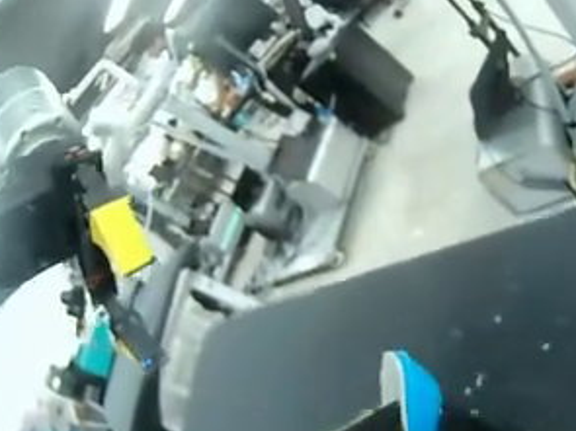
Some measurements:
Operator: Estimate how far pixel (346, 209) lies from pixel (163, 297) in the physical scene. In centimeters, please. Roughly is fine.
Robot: Looks like 103 centimeters.
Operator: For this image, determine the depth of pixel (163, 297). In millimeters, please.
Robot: The depth is 1276 millimeters.
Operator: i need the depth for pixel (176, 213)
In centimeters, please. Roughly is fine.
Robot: The camera is 395 centimeters from pixel (176, 213).
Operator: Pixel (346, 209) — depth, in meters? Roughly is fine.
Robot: I'd estimate 1.98 meters.
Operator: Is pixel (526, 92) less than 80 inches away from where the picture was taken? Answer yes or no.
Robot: yes
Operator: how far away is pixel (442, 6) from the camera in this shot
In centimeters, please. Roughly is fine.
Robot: Close to 262 centimeters.
